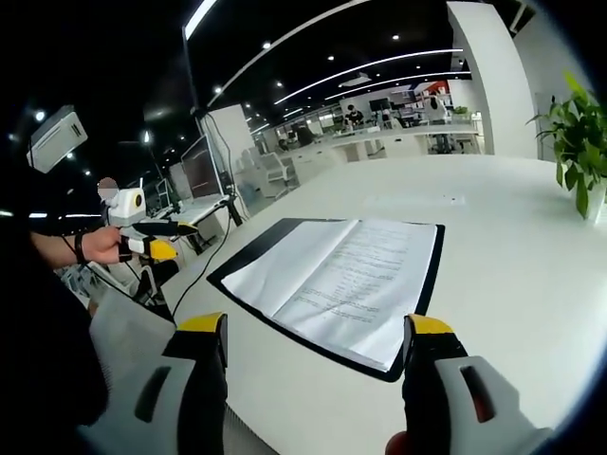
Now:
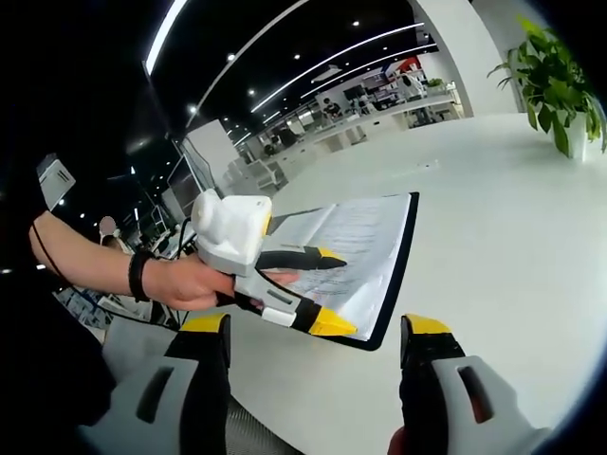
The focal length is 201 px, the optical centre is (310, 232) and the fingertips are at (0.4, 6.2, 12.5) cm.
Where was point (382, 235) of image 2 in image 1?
[408, 264]
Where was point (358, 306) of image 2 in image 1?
[382, 339]
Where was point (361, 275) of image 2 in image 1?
[386, 304]
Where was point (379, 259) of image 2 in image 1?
[405, 290]
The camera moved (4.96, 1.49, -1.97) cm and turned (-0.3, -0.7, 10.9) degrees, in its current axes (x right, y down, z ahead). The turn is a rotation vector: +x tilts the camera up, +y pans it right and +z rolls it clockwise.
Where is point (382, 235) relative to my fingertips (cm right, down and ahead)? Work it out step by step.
Same point in image 1: (408, 264)
Lens distortion: too large to triangulate
Estimated depth: about 30.7 cm
Right of the camera: about 11.5 cm
Down from the camera: about 0.6 cm
Offset = (right, down, depth) - fingertips = (11.5, 0.6, 30.7) - (0.4, 6.2, 12.5) = (11.1, -5.6, 18.2) cm
If I closed now, would that point be between the fingertips? no
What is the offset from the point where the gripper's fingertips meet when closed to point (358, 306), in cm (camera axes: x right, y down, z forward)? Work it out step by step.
Same point in image 1: (382, 339)
Lens distortion: too large to triangulate
Estimated depth: about 21.4 cm
Right of the camera: about 5.4 cm
Down from the camera: about 8.5 cm
Offset = (right, down, depth) - fingertips = (5.4, 8.5, 21.4) - (0.4, 6.2, 12.5) = (5.0, 2.3, 8.9) cm
If I closed now, would that point be between the fingertips? no
